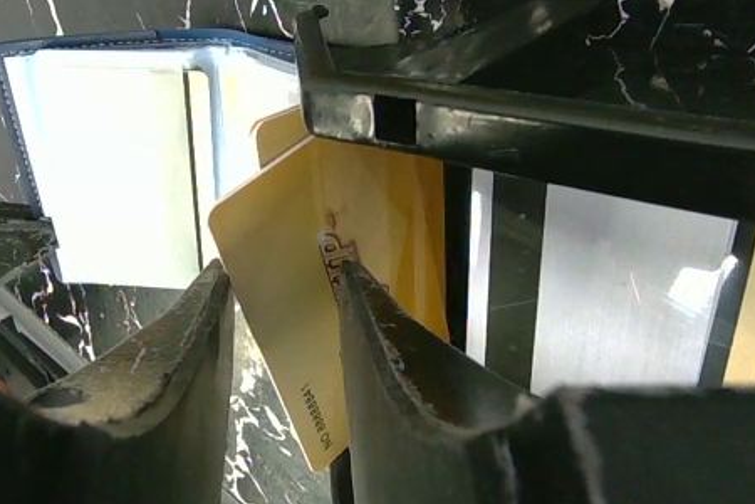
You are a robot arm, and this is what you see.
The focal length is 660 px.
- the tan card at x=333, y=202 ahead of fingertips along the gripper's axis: 0.008 meters.
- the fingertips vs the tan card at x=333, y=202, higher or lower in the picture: Lower.
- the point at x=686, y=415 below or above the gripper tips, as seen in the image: Below.
